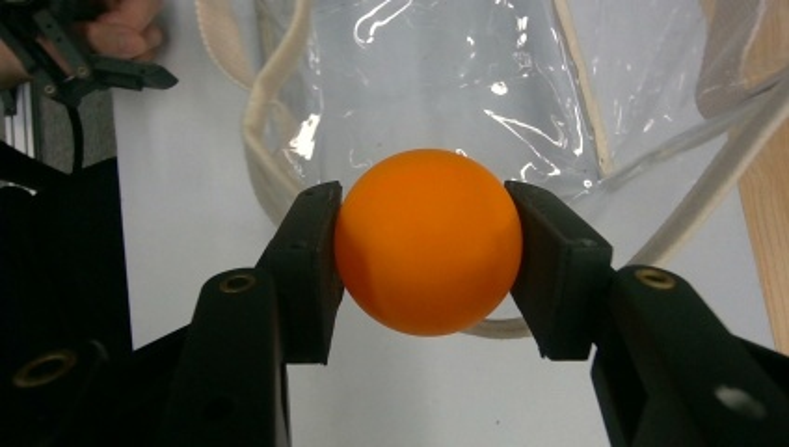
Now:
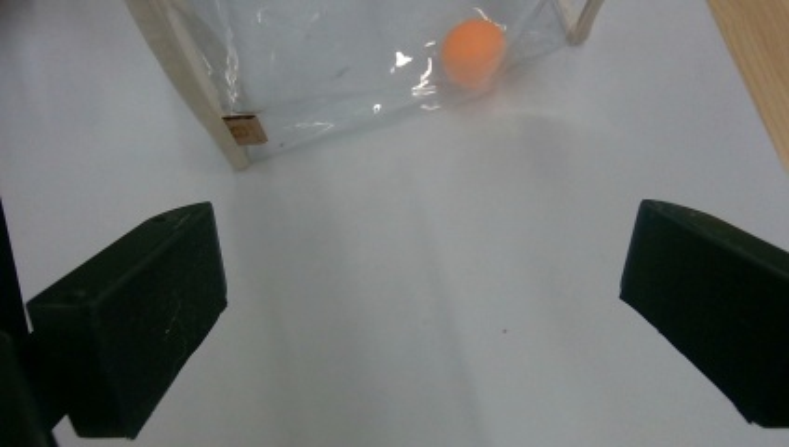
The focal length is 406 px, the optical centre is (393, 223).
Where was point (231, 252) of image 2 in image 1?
hidden
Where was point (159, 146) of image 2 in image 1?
[247, 216]
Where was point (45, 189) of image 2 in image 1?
[157, 235]
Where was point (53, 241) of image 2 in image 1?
[158, 278]
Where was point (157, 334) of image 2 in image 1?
on the gripper
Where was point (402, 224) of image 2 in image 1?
hidden
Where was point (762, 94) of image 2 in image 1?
[774, 257]
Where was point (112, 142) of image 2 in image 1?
[211, 206]
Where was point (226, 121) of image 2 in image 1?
hidden
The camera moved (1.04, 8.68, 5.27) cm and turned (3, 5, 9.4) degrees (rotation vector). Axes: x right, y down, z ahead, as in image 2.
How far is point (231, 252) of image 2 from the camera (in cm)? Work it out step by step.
Match in image 1: hidden, so can't triangulate
Depth ≈ 26.5 cm
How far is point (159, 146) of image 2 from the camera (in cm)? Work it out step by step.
Match in image 1: (247, 216)
Lens distortion: small
Without the rotation = (247, 216) rotated by (-3, -5, -9.4) degrees = (208, 265)
Shift in y = 265 - 146 = 119 px
Pixels from centre = 265 - 223 = 42 px
Depth = (focal length * move down - pixels from centre * move ahead) / shift = (406 * 8.68 - 42 * 5.27) / 119 = (3524.08 - 221.34) / 119 = 3302.74 / 119 = 27.8 cm
